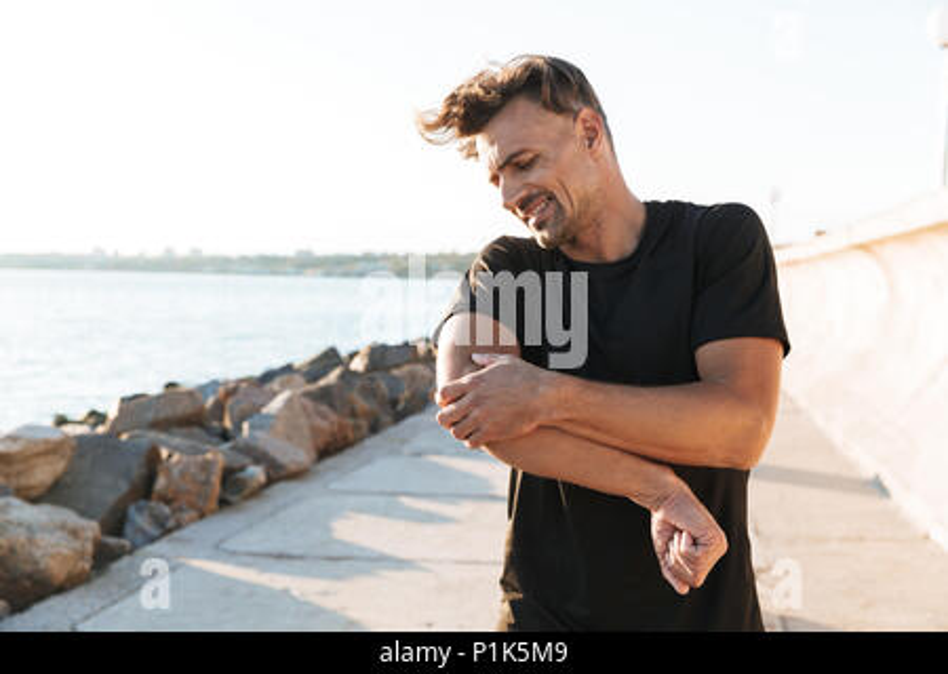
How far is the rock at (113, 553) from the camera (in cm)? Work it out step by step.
Edge pixels: (93, 566), (131, 545)
Actual size: about 23.1 cm
Size in the image = sqrt((131 - 93)^2 + (566 - 545)^2) = 43 px
Focal length: about 960 px
Distance = focal length * actual size / size in the image = 960 * 23.1 / 43 = 515.7 cm
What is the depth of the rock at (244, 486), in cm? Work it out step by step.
Edge pixels: (220, 496), (267, 476)
Actual size: about 34.4 cm
Size in the image = sqrt((267 - 220)^2 + (496 - 476)^2) = 51 px
Distance = focal length * actual size / size in the image = 960 * 34.4 / 51 = 647.5 cm
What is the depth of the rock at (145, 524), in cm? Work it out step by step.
Edge pixels: (123, 525), (177, 525)
Actual size: about 31.0 cm
Size in the image = 177 - 123 = 54 px
Distance = focal length * actual size / size in the image = 960 * 31.0 / 54 = 551.1 cm
